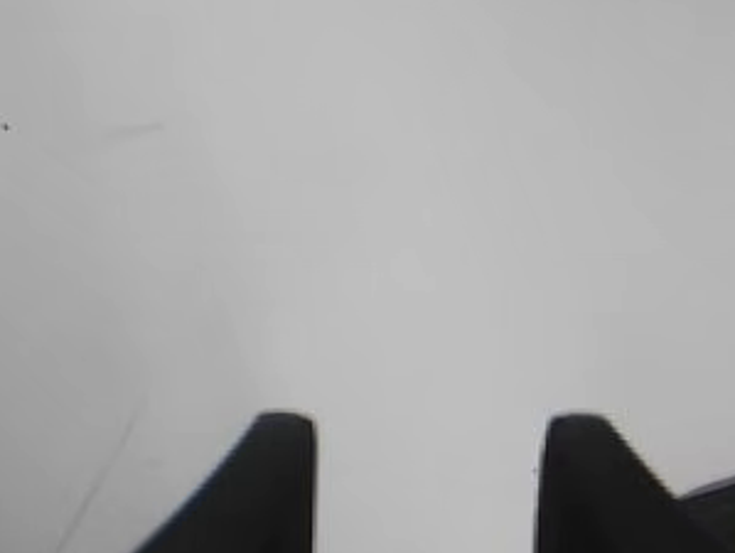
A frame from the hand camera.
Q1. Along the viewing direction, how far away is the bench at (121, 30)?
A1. It's roughly 38.8 centimetres from the lens.

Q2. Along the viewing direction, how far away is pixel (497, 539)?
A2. It's roughly 32.6 centimetres from the lens.

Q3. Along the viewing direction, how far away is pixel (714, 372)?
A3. It's roughly 34.6 centimetres from the lens.

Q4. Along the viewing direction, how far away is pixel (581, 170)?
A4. It's roughly 37.1 centimetres from the lens.

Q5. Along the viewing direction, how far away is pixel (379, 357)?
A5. It's roughly 34.5 centimetres from the lens.

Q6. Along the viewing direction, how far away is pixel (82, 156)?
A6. It's roughly 37.0 centimetres from the lens.

